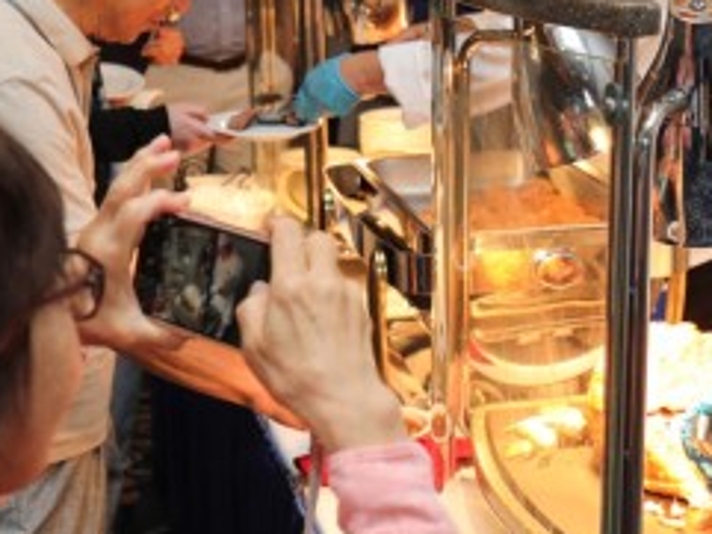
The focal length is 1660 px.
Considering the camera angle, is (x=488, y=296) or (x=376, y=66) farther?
(x=376, y=66)

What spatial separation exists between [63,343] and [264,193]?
5.41ft

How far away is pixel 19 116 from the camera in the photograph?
1654 mm

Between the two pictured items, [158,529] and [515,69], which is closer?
[515,69]

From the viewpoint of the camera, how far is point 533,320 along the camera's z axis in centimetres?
160

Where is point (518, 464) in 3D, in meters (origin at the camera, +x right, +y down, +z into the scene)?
(0.14, 0.18, 1.48)

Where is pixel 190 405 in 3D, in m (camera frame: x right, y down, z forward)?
(-0.27, 0.23, 2.73)

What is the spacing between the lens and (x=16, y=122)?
1655mm

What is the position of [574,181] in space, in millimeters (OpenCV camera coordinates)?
(210, -82, 1588)

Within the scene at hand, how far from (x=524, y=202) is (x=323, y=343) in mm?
783

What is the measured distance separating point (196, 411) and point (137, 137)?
47cm

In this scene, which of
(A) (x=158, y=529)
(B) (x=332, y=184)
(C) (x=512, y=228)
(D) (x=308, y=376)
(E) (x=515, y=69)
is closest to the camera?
(D) (x=308, y=376)

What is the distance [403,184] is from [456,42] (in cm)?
58

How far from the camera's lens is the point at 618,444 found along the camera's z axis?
1.13m

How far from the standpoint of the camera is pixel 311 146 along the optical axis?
2333 millimetres

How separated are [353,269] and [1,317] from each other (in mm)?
1050

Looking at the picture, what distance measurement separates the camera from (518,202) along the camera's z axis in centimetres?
162

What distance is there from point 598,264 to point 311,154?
798mm

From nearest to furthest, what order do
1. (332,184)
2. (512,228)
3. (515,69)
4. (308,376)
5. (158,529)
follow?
(308,376), (515,69), (512,228), (332,184), (158,529)

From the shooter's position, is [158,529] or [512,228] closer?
[512,228]

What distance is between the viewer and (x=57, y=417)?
0.79m

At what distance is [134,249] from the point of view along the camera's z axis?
1.24 meters

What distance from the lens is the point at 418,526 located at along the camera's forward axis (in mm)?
809
